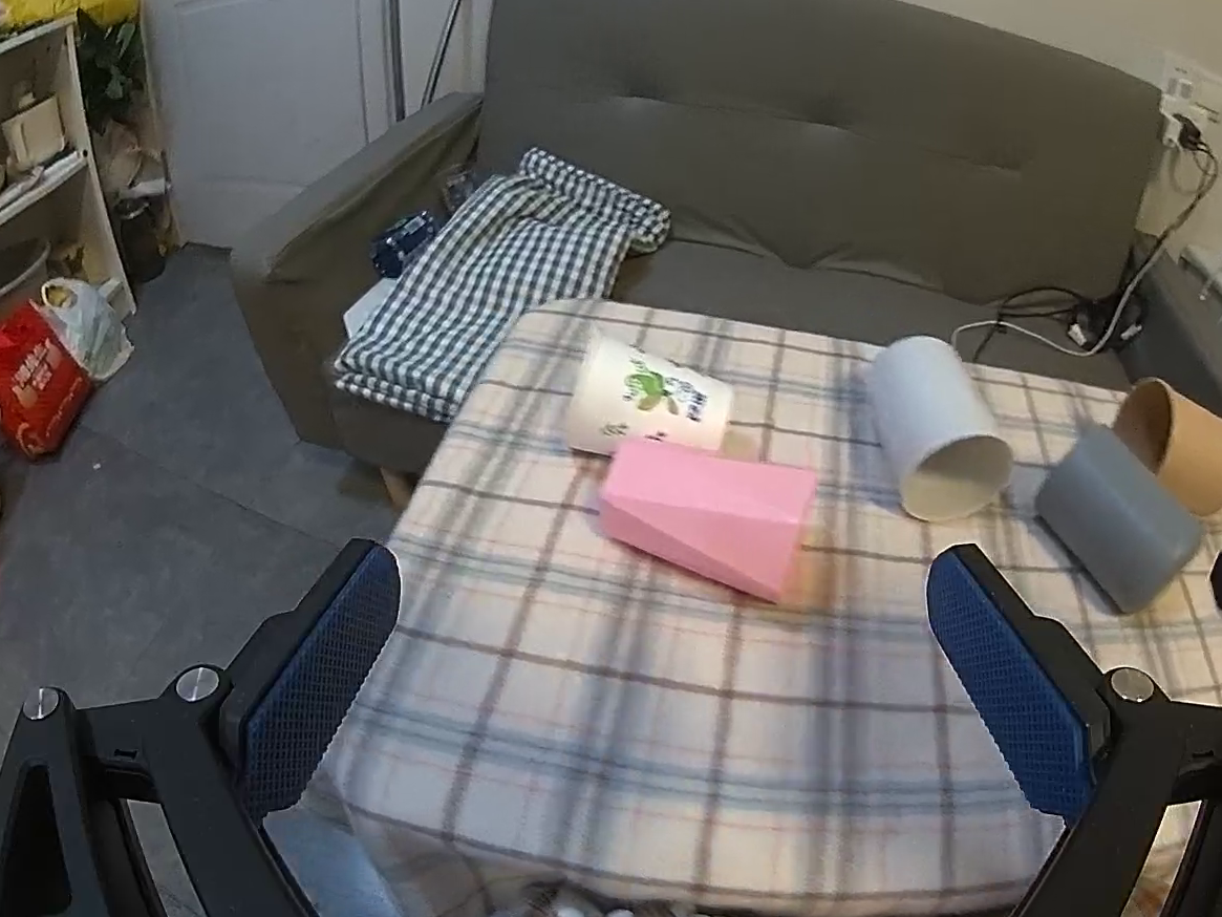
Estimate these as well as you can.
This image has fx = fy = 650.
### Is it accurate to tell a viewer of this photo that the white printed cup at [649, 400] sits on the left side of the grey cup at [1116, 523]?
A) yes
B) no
A

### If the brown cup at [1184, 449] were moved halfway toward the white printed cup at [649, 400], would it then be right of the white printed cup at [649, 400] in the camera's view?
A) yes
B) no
A

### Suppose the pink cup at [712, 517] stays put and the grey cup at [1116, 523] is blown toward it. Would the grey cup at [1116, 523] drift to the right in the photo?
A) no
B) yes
A

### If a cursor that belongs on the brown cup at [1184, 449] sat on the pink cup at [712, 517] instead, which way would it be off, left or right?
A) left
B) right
A

